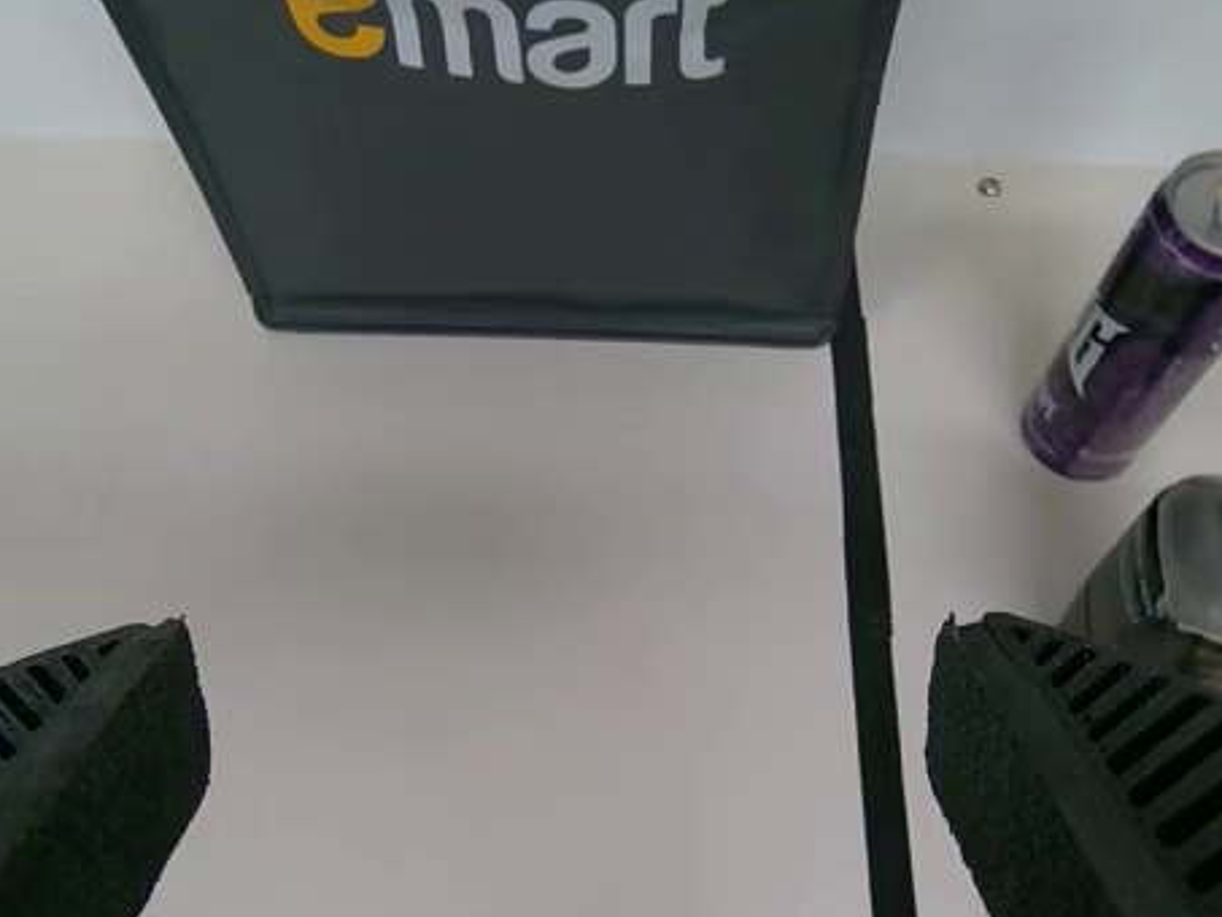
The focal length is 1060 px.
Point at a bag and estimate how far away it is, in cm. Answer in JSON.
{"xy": [454, 133], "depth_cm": 39.7}
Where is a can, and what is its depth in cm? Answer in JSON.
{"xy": [1220, 235], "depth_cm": 38.0}
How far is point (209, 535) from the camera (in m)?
0.48
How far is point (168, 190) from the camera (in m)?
0.57
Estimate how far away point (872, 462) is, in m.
0.51
